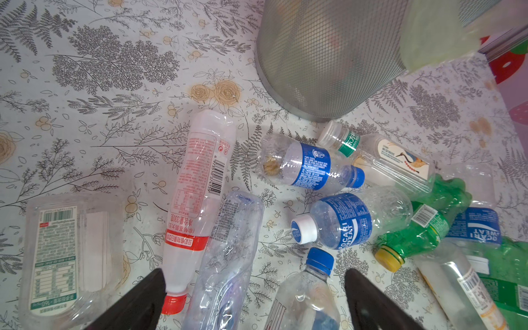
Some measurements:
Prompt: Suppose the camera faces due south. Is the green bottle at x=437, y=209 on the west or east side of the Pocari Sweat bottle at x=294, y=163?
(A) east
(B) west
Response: (B) west

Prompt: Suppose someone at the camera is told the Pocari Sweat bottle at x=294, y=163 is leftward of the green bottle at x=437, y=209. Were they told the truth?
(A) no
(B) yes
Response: (B) yes

